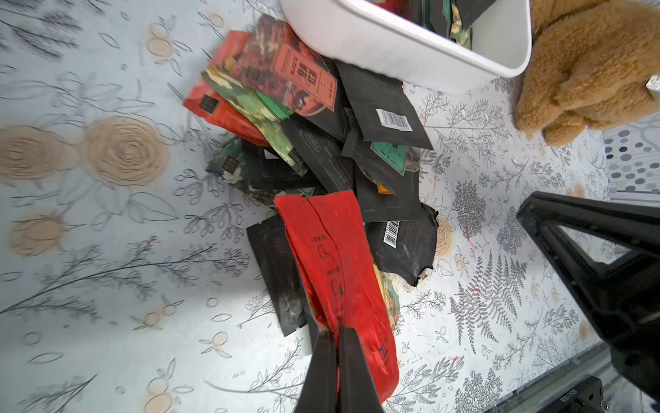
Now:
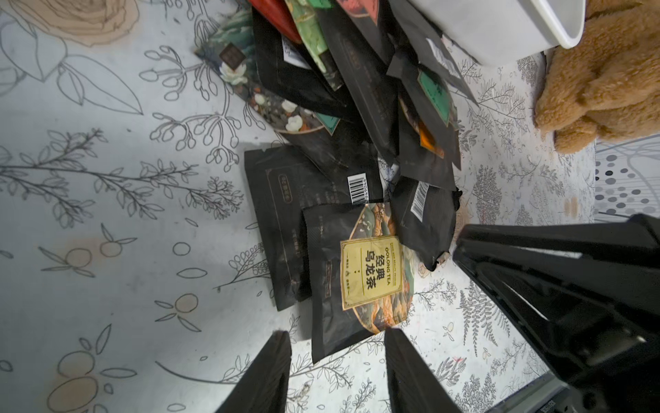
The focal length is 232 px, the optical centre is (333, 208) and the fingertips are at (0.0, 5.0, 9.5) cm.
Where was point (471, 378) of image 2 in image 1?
[471, 374]
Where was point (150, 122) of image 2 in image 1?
[183, 222]
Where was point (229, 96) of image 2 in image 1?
[232, 190]
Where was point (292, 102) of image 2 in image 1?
[275, 186]
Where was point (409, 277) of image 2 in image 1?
[393, 294]
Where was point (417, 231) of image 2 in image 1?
[393, 257]
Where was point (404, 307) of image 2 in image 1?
[391, 320]
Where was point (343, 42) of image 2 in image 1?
[305, 135]
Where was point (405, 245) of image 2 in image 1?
[384, 270]
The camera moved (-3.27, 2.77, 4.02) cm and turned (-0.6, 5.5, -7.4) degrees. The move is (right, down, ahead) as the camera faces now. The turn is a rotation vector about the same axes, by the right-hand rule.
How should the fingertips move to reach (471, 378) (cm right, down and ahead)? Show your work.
Match in image 1: (471, 374)
Lens distortion: small
With the camera's turn undone = (471, 374) rotated by (0.6, -5.5, 7.4) degrees = (421, 377)
Shift in x = 421 - 471 = -50 px
Pixels from centre = 421 - 333 = 88 px
Depth = (focal length × move right - pixels from centre × move ahead) / shift = (232 × (-3.27) - 88 × 4.02) / (-50) = (-758.64 - 353.76) / (-50) = -1112.4 / (-50) = 22.2 cm
Right of the camera ≈ 13.1 cm
Down from the camera ≈ 15.3 cm
From the fingertips = (right, down, depth) - fingertips = (13.1, 15.3, 22.2) - (0.0, 5.0, 9.5) = (13.1, 10.3, 12.7) cm
Between the fingers? no
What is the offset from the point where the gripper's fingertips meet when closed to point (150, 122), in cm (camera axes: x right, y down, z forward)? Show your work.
Match in image 1: (183, 222)
Lens distortion: small, but non-square pixels can throw off triangulation
Depth by eye ≈ 9.8 cm
Right of the camera ≈ -7.8 cm
Down from the camera ≈ -3.4 cm
From the fingertips = (right, down, depth) - fingertips = (-7.8, -3.4, 9.8) - (0.0, 5.0, 9.5) = (-7.8, -8.4, 0.3) cm
Between the fingers? no
